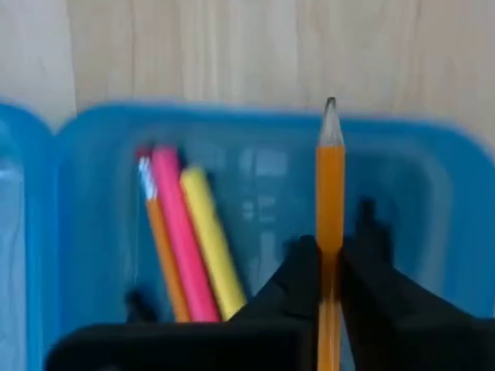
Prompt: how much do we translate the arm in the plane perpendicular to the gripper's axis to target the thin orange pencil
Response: 0.000 meters to the right and 0.026 meters up

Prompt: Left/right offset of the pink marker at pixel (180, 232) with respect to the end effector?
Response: 0.051 meters to the left

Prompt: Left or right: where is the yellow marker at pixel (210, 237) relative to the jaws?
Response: Left

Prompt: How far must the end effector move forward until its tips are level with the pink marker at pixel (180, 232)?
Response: Approx. 0.012 meters

